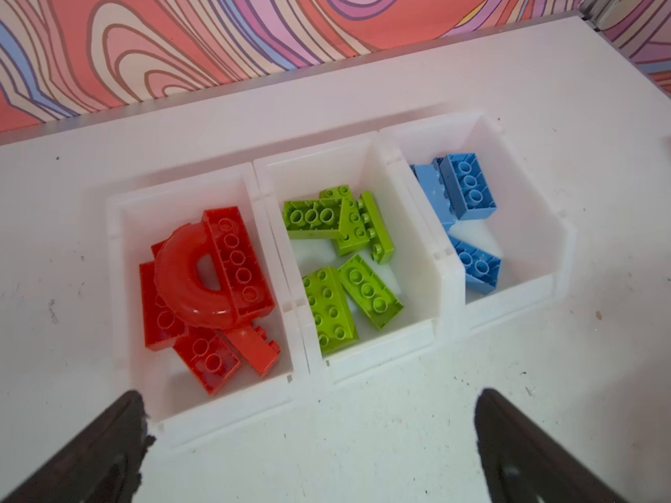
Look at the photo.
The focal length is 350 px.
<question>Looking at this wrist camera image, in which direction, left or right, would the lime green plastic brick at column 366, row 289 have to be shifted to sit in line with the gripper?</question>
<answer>Left</answer>
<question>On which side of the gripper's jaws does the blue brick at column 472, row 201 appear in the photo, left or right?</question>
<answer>Right</answer>
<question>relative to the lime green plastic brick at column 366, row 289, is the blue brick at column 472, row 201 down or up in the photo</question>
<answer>Up</answer>
